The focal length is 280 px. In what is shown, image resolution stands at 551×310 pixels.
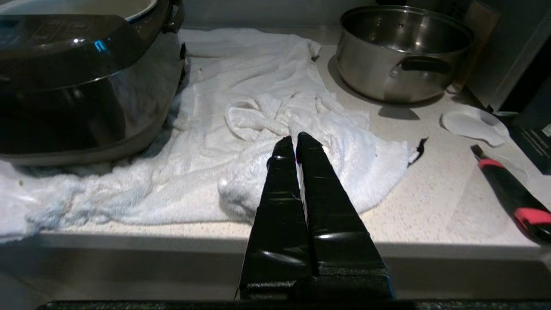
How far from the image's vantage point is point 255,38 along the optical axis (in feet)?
2.232

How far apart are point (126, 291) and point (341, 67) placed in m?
0.561

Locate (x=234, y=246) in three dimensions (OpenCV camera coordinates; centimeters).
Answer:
(-5.3, 11.1, 34.0)

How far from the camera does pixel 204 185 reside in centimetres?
37.0

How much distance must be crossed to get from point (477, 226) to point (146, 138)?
1.481 ft

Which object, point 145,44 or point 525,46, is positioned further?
point 525,46

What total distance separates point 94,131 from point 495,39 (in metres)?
0.650

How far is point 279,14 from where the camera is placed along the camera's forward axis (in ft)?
2.321

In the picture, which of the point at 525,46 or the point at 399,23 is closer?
the point at 525,46

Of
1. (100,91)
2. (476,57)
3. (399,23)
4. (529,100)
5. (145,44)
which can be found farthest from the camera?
(399,23)

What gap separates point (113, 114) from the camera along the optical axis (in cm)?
32.1

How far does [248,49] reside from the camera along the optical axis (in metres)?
0.647

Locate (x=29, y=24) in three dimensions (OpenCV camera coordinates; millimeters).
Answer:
(-252, -133, 280)

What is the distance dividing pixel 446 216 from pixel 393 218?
0.238 ft

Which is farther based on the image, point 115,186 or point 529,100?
point 529,100

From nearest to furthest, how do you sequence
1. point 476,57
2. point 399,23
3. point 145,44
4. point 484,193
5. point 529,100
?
point 145,44 < point 484,193 < point 529,100 < point 476,57 < point 399,23

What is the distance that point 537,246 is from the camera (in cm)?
33.7

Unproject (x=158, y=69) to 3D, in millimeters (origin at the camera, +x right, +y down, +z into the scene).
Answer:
(-166, -119, 383)

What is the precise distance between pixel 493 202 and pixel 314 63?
42.2 cm

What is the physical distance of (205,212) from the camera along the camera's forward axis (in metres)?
0.347

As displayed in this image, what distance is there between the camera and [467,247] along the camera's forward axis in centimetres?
34.5

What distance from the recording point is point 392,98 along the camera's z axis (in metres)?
0.522

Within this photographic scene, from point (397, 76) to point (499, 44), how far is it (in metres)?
0.186
